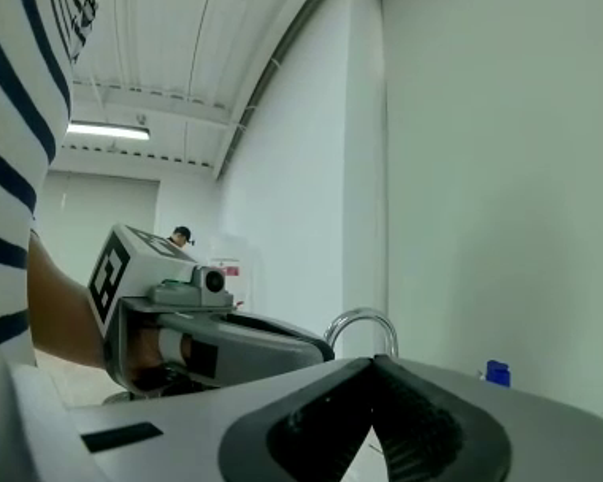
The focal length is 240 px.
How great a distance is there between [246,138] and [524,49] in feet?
8.198

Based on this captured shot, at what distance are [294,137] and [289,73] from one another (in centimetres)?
66.8

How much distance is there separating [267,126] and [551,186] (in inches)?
69.02

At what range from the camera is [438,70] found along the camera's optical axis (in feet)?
1.830

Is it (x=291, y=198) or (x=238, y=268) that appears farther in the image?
(x=238, y=268)

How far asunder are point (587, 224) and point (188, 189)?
4777 mm

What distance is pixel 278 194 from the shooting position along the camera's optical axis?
126.0 centimetres

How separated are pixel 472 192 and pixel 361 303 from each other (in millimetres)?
446

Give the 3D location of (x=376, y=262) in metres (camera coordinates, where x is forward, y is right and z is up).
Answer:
(0.722, 0.233, -0.069)

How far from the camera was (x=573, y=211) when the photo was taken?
0.846 ft

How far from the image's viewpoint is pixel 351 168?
712 mm

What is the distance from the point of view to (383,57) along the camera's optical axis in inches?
32.22

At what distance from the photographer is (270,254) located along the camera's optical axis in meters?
1.290

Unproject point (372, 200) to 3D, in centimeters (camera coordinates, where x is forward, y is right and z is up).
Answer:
(73.5, 22.1, 13.1)

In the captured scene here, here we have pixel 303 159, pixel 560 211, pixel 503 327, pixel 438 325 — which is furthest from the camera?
pixel 303 159

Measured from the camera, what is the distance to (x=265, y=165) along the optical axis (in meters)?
1.583

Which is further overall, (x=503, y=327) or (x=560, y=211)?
(x=503, y=327)

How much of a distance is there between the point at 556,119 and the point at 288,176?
1.044 metres

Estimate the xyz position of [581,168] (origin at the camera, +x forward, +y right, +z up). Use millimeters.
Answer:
(240, 509, 142)

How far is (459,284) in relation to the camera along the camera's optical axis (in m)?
0.486

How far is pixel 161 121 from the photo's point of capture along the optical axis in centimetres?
285.7

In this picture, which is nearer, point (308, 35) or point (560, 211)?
point (560, 211)

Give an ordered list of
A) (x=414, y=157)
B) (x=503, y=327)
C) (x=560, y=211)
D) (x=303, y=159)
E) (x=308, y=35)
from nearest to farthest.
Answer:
(x=560, y=211)
(x=503, y=327)
(x=414, y=157)
(x=303, y=159)
(x=308, y=35)
